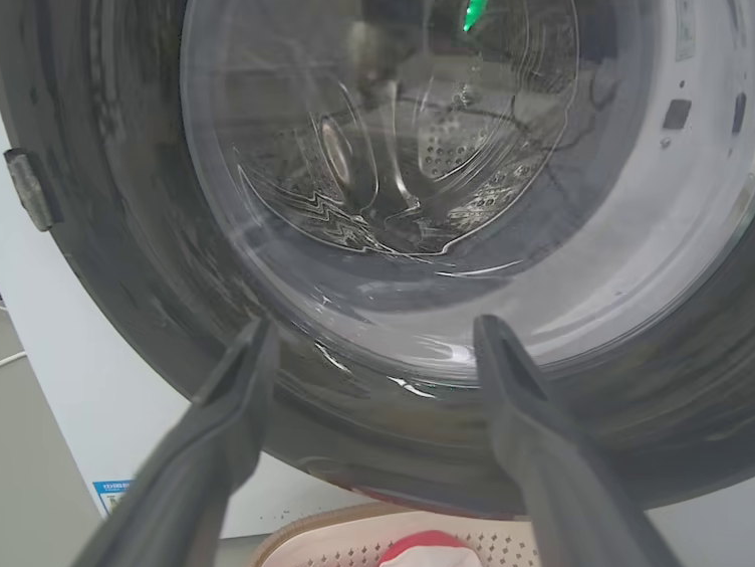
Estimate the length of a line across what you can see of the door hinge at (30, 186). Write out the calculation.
Real span ≈ 4.7 cm
Edges: (15, 150), (48, 229)
Span in pixels = sqrt((48 - 15)^2 + (229 - 150)^2) = 86 px
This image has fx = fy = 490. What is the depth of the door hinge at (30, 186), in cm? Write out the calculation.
Depth = focal length * real span / span in pixels = 490 * 4.7 / 86 = 26.8 cm
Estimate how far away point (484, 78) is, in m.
0.349
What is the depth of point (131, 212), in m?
0.300
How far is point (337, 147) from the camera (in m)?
0.351
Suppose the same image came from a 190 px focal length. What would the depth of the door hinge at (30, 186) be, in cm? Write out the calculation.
Depth = focal length * real span / span in pixels = 190 * 4.7 / 86 = 10.4 cm
